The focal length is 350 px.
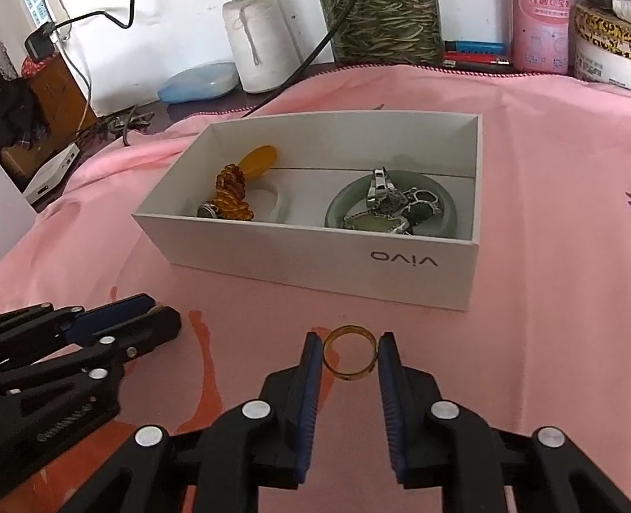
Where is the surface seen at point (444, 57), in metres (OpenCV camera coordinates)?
(0.130, -0.209, 0.304)

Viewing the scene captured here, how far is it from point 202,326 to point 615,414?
207mm

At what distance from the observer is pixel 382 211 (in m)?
0.188

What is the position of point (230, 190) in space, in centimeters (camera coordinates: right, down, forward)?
(-5.3, -4.0, 20.8)

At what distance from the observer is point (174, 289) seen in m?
0.206

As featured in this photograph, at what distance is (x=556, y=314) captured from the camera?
129mm

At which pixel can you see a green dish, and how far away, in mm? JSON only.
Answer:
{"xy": [340, 213], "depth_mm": 199}

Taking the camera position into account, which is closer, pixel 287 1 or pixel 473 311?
pixel 473 311

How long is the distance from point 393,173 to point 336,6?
0.196m

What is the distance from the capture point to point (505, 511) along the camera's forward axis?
0.042 metres

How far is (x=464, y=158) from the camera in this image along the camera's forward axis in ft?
0.605

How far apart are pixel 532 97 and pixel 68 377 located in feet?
1.158

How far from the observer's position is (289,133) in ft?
0.723

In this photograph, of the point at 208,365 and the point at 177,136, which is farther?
the point at 177,136

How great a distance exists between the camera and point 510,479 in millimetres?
58

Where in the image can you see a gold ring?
(350, 354)

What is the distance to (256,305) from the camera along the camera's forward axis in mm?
182

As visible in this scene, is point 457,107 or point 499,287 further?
point 457,107

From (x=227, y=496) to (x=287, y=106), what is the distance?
0.291m

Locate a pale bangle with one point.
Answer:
(278, 208)
